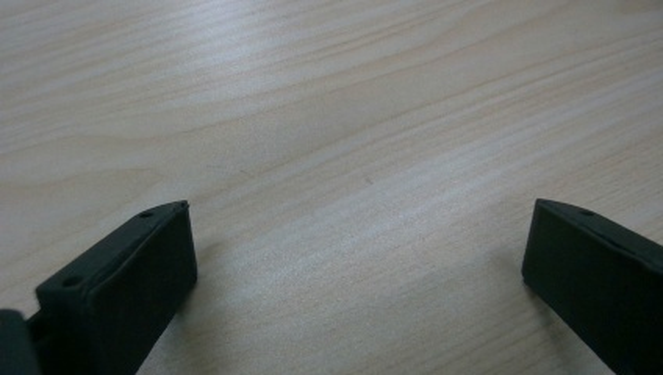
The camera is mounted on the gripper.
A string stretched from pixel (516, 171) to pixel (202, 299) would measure 11.4 centimetres.
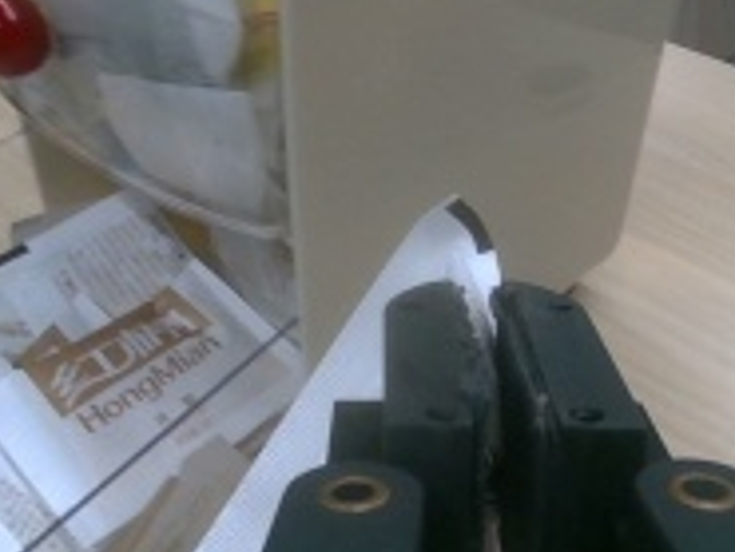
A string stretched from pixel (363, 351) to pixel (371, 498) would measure 3.8 centimetres.
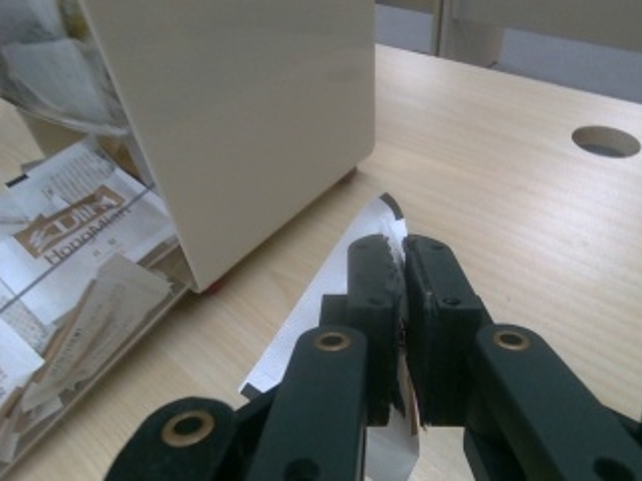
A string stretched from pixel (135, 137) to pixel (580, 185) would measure 27.4 centimetres.
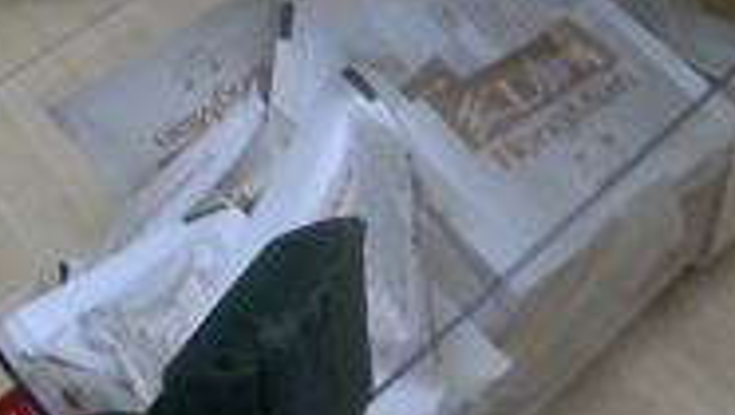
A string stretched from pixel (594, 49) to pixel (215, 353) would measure 14.2 centimetres.
